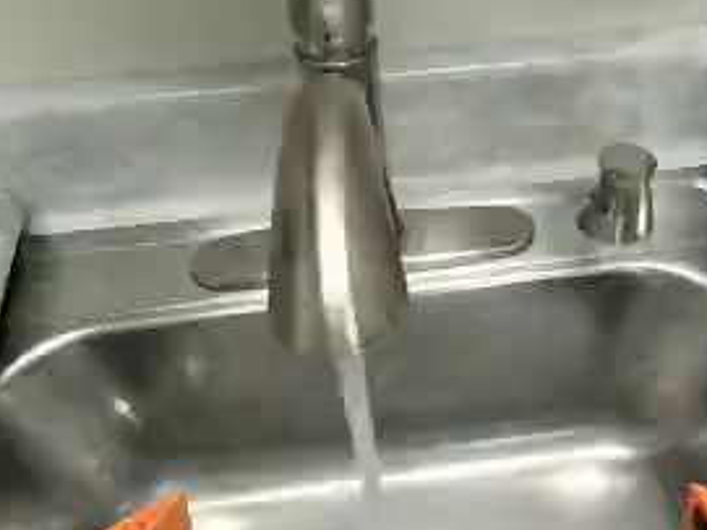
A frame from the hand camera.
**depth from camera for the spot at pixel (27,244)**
In camera coordinates, the spot at pixel (27,244) has a depth of 53.4 cm.

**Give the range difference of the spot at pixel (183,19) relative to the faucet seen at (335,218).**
The spot at pixel (183,19) is farther from the camera than the faucet seen at (335,218) by 25.0 cm.

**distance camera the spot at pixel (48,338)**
The spot at pixel (48,338) has a depth from the camera of 46.6 cm.

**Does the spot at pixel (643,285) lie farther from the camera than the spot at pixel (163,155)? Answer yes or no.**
no

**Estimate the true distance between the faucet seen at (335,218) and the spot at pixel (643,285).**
From the faucet seen at (335,218) to the spot at pixel (643,285) it is 31.7 cm.

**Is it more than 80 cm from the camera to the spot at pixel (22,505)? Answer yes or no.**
no

